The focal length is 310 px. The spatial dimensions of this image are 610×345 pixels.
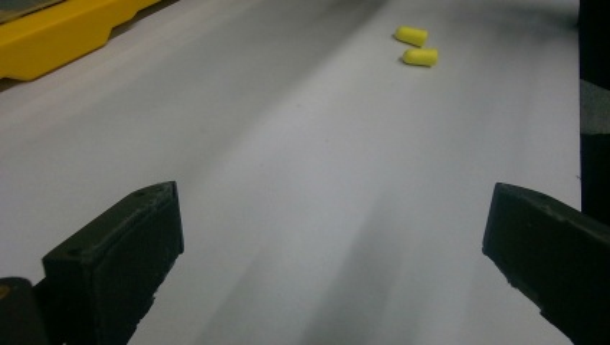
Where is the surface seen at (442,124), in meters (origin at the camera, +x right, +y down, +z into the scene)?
(0.090, -0.032, 0.204)

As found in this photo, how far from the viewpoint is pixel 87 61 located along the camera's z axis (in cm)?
19.1

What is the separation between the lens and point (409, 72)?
23.2cm

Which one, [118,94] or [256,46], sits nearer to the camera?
[118,94]

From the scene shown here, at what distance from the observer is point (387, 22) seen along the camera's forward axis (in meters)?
0.271

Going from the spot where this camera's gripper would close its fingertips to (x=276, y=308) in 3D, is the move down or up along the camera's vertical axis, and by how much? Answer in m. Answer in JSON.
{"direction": "down", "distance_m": 0.047}

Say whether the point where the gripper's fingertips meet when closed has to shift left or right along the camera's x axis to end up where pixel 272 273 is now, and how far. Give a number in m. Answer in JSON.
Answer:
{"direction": "left", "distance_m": 0.023}

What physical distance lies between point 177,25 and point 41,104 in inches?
4.09

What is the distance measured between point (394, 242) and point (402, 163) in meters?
0.050

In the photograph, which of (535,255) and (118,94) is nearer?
(535,255)

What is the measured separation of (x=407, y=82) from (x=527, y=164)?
93 mm

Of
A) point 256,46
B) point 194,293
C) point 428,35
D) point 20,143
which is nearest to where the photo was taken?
point 194,293

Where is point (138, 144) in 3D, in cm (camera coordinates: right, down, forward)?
(-8.6, -1.5, 16.1)

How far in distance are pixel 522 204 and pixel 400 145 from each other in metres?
0.110

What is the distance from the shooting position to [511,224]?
84 millimetres

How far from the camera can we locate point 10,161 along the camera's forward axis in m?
0.145

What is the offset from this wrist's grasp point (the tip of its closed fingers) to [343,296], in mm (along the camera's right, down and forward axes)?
(6, 45, 18)

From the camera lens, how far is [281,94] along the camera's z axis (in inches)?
7.81

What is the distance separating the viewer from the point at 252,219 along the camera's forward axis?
0.146 m

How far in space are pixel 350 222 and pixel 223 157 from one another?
7.3 centimetres

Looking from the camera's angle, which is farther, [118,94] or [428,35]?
[428,35]

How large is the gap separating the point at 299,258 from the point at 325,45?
168 millimetres

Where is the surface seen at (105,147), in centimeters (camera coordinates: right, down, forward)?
(-10.1, -1.3, 15.7)

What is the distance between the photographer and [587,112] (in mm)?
1283

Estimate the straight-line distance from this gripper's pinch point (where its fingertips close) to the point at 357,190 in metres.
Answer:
0.054

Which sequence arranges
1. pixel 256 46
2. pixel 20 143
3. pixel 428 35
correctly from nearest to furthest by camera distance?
pixel 20 143 < pixel 256 46 < pixel 428 35

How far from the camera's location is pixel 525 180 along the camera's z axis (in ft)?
0.608
